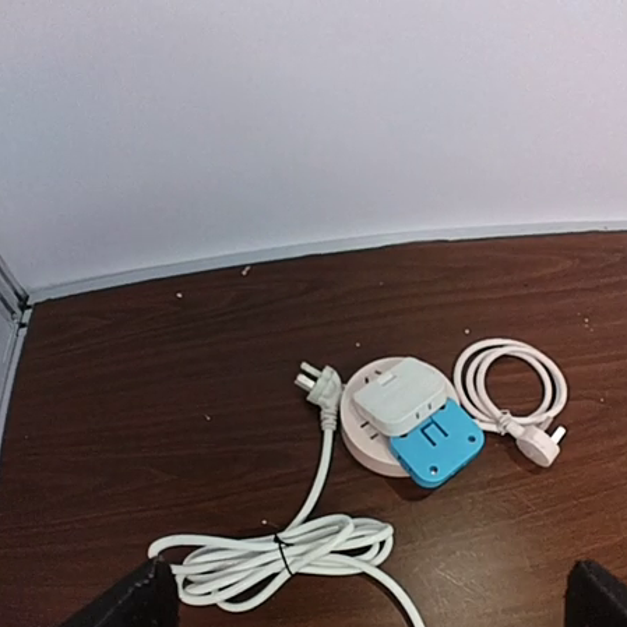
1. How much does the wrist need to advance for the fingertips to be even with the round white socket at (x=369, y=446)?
239 mm
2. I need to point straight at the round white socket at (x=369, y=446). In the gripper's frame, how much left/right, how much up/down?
2 mm to the left; 133 mm down
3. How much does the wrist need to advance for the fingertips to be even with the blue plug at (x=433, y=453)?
221 mm
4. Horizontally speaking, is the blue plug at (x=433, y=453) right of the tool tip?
yes
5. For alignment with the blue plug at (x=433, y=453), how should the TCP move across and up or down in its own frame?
47 mm to the right; 127 mm down
